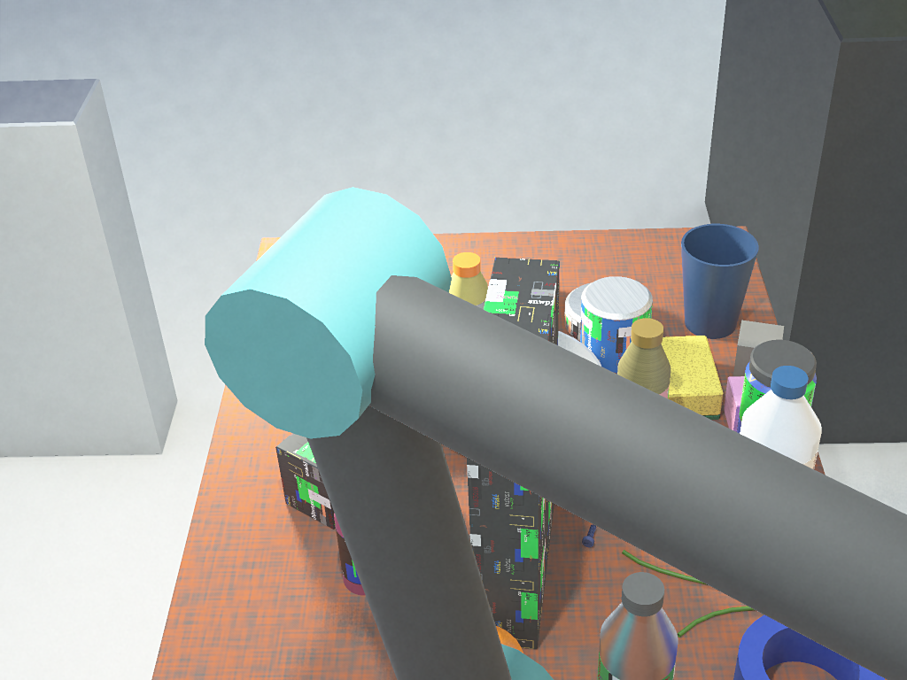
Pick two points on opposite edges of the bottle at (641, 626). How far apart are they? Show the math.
Physical size ~ 5.3 cm
Opposite edges: (602, 624), (674, 629)
Apparent size = sqrt((674 - 602)**2 + (629 - 624)**2) = 72 px
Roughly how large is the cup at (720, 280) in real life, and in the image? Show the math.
Physical size ~ 12.8 cm
Opposite edges: (720, 224), (720, 337)
Apparent size = 337 - 224 = 113 px
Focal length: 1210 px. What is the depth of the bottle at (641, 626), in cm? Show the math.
Distance = focal length * physical size / apparent size = 1210 * 5.3 / 72 = 89.1 cm
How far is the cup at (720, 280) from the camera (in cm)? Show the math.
Distance = focal length * physical size / apparent size = 1210 * 12.8 / 113 = 137.1 cm
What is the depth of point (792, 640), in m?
1.01
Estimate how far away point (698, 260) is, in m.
1.30
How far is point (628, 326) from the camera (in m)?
1.24
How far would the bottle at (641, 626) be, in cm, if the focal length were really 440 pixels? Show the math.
Distance = focal length * physical size / apparent size = 440 * 5.3 / 72 = 32.4 cm
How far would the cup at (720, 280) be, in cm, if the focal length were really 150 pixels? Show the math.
Distance = focal length * physical size / apparent size = 150 * 12.8 / 113 = 17.0 cm
